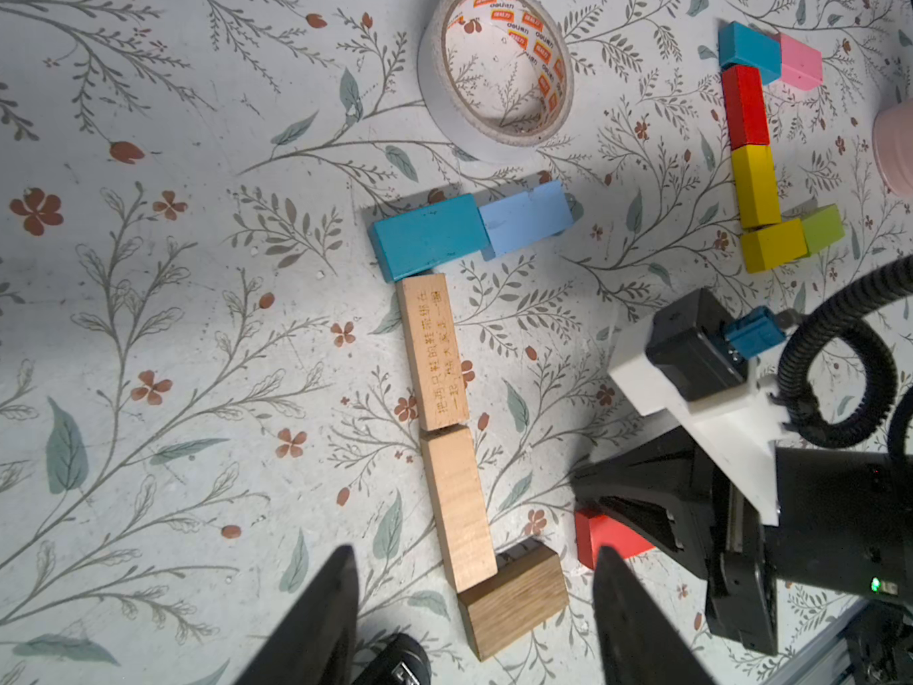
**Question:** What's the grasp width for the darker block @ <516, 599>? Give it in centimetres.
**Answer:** Around 3.5 cm

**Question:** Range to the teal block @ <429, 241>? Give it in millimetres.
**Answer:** Around 235 mm

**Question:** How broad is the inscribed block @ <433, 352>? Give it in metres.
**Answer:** Around 0.026 m

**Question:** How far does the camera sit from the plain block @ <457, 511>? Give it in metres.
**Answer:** Around 0.232 m

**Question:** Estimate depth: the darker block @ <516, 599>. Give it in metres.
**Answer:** Around 0.240 m

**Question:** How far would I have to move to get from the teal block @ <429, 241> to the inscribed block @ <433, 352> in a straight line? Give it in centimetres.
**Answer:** Around 5.4 cm

